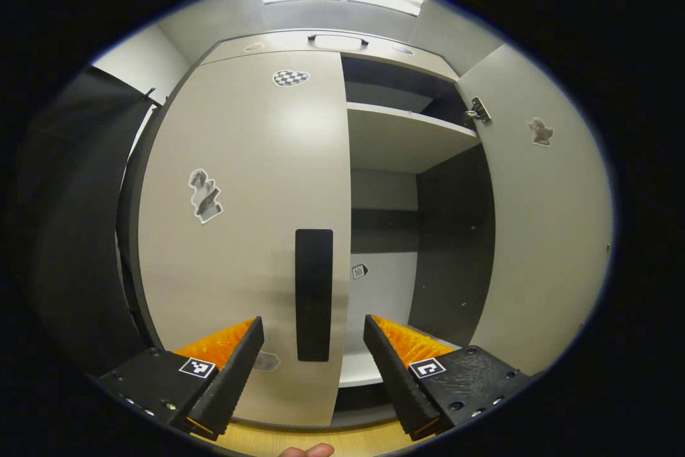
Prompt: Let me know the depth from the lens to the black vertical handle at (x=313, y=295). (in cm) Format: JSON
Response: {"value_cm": 15.5}

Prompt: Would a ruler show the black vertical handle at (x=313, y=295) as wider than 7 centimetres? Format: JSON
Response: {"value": false}

